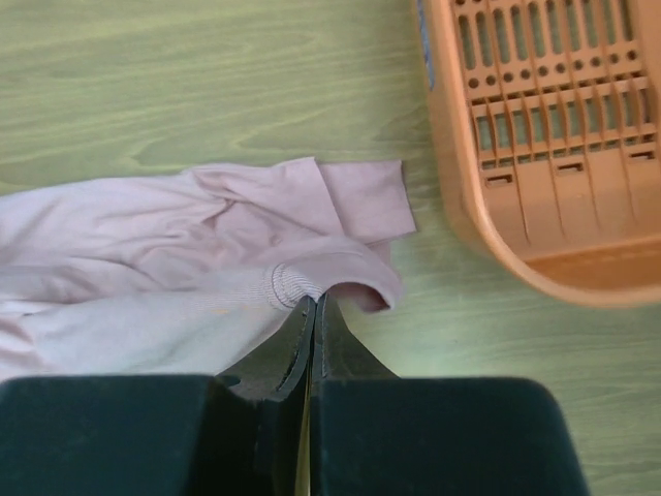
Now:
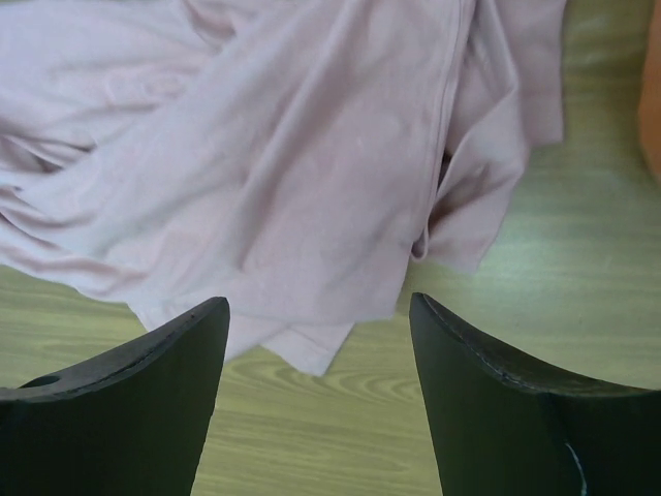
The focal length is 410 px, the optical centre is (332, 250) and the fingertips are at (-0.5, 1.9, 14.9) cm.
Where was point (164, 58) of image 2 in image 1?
[179, 207]
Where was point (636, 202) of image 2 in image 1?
[462, 261]
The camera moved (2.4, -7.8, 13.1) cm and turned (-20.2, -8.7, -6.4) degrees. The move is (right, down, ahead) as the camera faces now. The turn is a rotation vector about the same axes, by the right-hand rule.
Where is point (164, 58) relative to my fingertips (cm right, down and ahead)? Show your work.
Same point in image 1: (179, 207)
Lens distortion: small
Corrected for the turn = (179, 207) rotated by (20.2, 8.7, 6.4) degrees = (249, 39)
Shift in x = 249 - 164 = 85 px
Pixels from centre = 249 - 332 = -83 px
Depth = (focal length × move right - pixels from centre × move ahead) / shift = (410 × 2.4 - (-83) × 13.1) / 85 = (984 - (-1087.3)) / 85 = 2071.3 / 85 = 24.4 cm
Right of the camera ≈ -10.1 cm
Down from the camera ≈ -11.6 cm
Offset = (right, down, depth) - fingertips = (-10.1, -11.6, 24.4) - (-0.5, 1.9, 14.9) = (-9.6, -13.5, 9.5) cm
Between the fingers? no
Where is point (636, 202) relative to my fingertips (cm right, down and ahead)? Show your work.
Same point in image 1: (462, 261)
Lens distortion: small
Corrected for the turn = (462, 261) rotated by (20.2, 8.7, 6.4) degrees = (550, 128)
Shift in x = 550 - 636 = -86 px
Pixels from centre = 550 - 332 = 218 px
Depth = (focal length × move right - pixels from centre × move ahead) / shift = (410 × 2.4 - 218 × 13.1) / (-86) = (984 - 2855.8) / (-86) = -1871.8 / (-86) = 21.8 cm
Right of the camera ≈ 16.4 cm
Down from the camera ≈ -2.7 cm
Offset = (right, down, depth) - fingertips = (16.4, -2.7, 21.8) - (-0.5, 1.9, 14.9) = (16.9, -4.6, 6.9) cm
Between the fingers? no
